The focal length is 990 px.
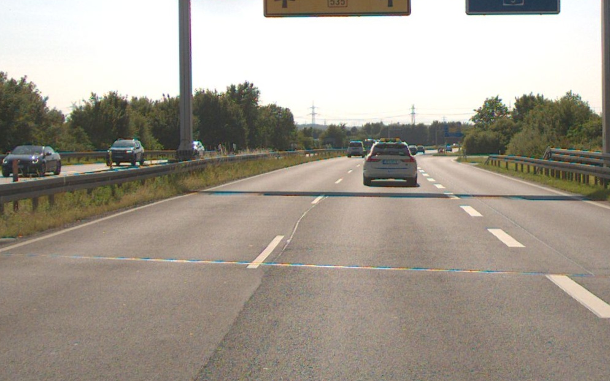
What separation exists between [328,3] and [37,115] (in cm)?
4093

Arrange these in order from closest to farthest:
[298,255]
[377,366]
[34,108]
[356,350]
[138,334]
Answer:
[377,366]
[356,350]
[138,334]
[298,255]
[34,108]

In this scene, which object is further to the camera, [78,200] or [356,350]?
[78,200]

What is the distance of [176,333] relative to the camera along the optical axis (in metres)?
8.09

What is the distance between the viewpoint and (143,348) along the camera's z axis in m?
7.47

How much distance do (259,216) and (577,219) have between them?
250 inches

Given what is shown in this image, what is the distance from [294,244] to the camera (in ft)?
49.0

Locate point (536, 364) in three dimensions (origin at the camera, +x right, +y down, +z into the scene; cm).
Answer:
(160, 115, 680)

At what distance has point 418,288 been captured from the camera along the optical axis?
1044cm

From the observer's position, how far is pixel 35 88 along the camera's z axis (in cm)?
7546

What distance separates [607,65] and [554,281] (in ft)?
84.9

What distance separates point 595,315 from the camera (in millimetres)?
8714

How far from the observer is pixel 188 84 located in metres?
35.9

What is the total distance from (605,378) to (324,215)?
45.4 ft

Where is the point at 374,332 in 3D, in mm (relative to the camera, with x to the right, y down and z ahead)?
(560, 1079, 7967)

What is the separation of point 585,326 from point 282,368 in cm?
285

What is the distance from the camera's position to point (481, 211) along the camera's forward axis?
70.1ft

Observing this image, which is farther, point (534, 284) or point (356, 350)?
point (534, 284)

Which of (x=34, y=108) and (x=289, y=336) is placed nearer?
(x=289, y=336)

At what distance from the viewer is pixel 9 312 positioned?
9021 mm

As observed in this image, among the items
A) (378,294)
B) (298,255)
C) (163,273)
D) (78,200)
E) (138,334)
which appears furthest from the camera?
(78,200)

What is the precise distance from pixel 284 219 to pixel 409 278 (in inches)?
324

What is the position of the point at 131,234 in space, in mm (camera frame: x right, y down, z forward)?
(-2775, 663, 16360)
